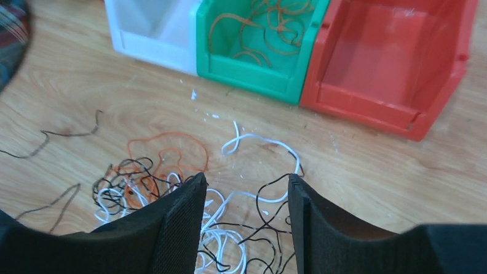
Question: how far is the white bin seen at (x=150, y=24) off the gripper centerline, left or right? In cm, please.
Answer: 14.0 centimetres left

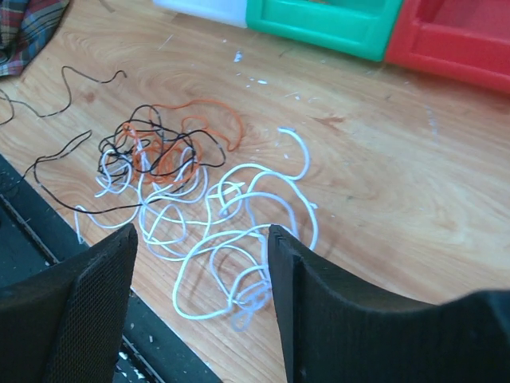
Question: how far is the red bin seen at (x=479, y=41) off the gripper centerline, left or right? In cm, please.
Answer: 16.6 centimetres right

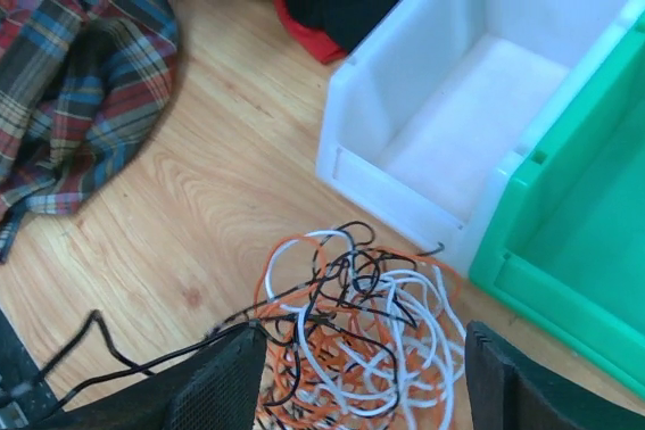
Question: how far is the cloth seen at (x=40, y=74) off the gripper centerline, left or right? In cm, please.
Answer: 24.0 centimetres left

